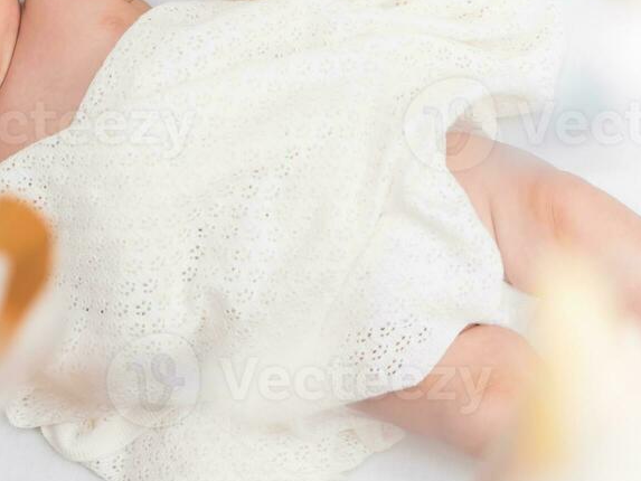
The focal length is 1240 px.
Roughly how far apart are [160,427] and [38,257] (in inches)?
5.9

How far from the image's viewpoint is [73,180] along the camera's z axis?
0.87 meters

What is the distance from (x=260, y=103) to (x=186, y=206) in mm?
92

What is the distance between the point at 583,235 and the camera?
869 millimetres

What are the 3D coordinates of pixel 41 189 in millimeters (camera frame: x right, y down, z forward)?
(-201, -37, 883)

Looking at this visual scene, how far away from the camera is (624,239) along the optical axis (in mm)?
867

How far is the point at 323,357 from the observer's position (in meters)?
0.84

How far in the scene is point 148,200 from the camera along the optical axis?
2.80ft

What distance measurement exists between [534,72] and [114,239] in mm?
331

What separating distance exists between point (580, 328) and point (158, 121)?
12.8 inches

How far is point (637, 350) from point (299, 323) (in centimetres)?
23

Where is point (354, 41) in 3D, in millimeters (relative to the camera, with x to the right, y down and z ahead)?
(24, -143, 890)

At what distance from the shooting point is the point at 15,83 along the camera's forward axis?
931 millimetres

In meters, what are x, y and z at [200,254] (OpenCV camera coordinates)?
(-0.08, 0.01, 0.85)

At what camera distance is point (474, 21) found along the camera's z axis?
3.01 ft

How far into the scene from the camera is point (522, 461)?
847 millimetres

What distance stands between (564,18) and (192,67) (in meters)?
0.30

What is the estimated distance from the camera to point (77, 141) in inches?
34.5
